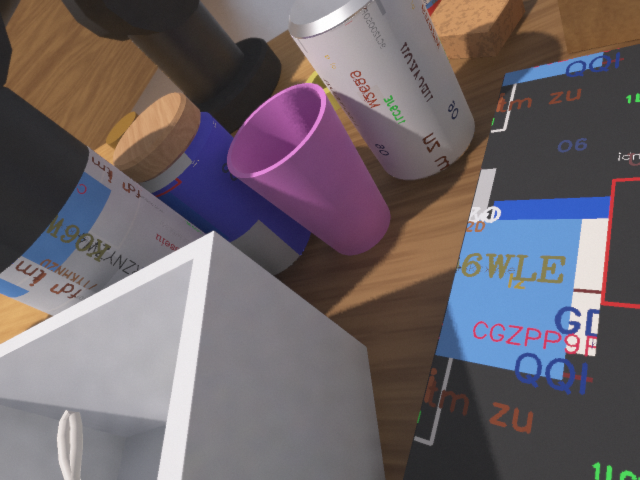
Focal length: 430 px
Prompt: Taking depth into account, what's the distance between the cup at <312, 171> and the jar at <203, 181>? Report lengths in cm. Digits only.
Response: 6.6

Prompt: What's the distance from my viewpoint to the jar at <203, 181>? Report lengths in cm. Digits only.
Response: 23.9

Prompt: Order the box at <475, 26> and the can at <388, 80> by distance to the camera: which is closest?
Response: can

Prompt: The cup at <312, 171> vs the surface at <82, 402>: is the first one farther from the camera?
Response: no

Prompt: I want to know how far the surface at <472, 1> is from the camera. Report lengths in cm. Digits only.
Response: 31.9

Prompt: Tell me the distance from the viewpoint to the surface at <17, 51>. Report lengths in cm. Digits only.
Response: 244.2

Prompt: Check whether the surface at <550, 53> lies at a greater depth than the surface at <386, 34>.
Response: yes

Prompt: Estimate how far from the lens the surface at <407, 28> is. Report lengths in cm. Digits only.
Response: 20.9

